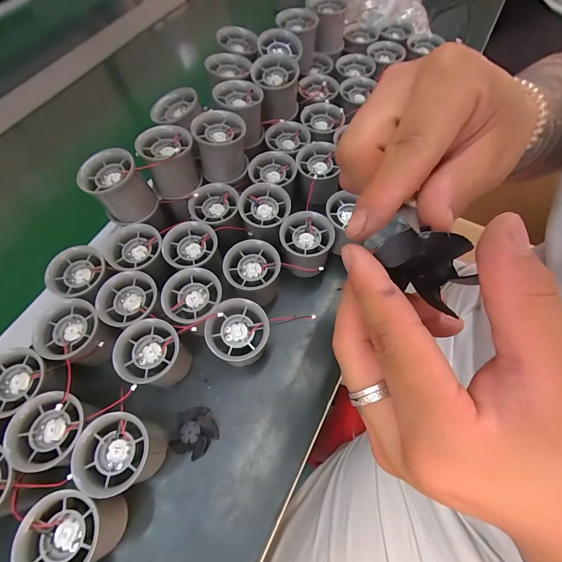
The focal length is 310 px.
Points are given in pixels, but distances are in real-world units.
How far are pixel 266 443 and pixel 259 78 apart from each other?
0.408 meters

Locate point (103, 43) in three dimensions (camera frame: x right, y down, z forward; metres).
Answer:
(-0.391, -0.523, 0.683)

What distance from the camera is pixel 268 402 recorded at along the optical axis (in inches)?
11.74

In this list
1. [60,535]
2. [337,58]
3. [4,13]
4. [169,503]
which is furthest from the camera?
[4,13]

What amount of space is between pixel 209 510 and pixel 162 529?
0.132 ft

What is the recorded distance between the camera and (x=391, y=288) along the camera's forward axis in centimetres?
11.6

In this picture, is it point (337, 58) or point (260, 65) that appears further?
point (337, 58)

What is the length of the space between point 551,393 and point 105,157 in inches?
14.47

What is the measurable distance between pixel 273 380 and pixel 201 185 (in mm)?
228

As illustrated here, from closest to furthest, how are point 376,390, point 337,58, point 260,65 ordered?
point 376,390 < point 260,65 < point 337,58

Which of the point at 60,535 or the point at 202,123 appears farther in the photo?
the point at 202,123

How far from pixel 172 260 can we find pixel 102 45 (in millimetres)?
683

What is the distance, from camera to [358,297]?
124 millimetres

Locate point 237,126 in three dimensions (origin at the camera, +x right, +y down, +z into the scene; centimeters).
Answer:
(-4.8, -16.8, 33.6)

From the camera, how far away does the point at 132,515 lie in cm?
26.1

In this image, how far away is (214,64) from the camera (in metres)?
0.378

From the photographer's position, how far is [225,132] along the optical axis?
0.338 m

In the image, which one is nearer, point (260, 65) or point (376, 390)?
point (376, 390)

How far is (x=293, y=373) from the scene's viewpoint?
1.018 feet

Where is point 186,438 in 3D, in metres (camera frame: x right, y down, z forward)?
(-0.084, 0.140, 0.275)

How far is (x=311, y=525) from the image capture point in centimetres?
38.9

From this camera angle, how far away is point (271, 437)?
287 millimetres

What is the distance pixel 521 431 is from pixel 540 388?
0.050 ft
